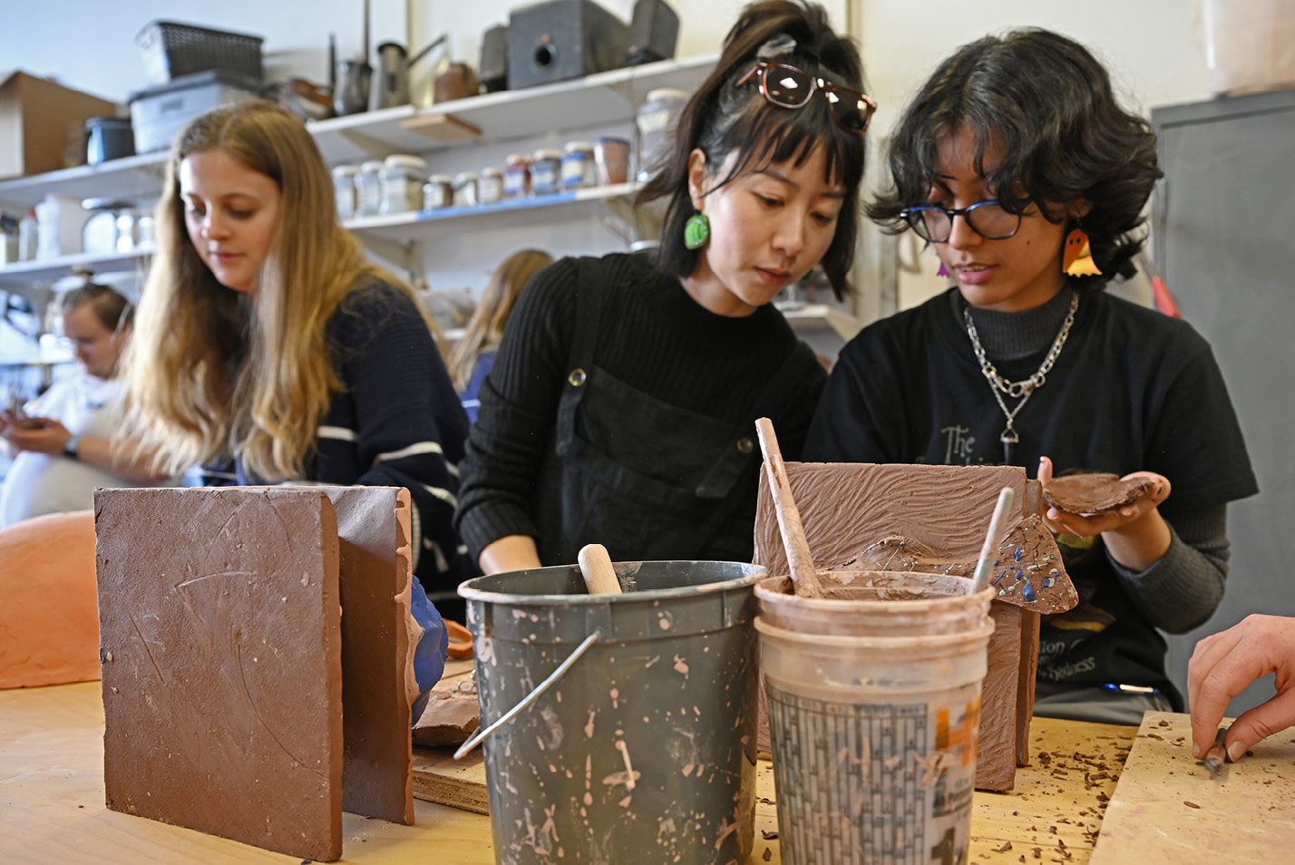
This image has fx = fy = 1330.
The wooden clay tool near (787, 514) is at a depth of 3 ft.
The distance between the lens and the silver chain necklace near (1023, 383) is 4 ft.
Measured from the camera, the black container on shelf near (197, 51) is 11 ft away.
